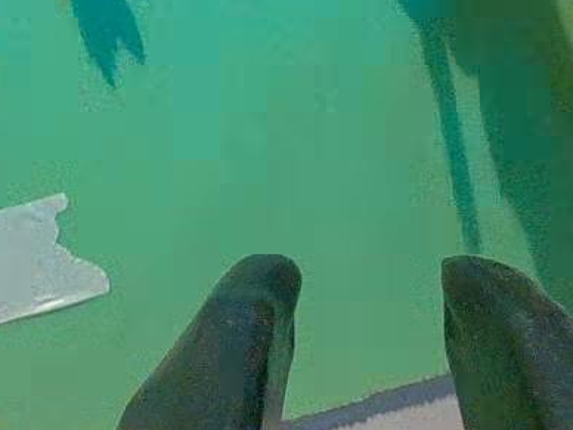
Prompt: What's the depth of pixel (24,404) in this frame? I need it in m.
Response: 0.264 m.

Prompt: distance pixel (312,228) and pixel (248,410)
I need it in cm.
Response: 18.8 cm.

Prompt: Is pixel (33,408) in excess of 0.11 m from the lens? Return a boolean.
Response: True

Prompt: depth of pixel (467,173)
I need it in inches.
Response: 9.9 in.

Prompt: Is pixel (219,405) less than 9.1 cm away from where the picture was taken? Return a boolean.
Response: True

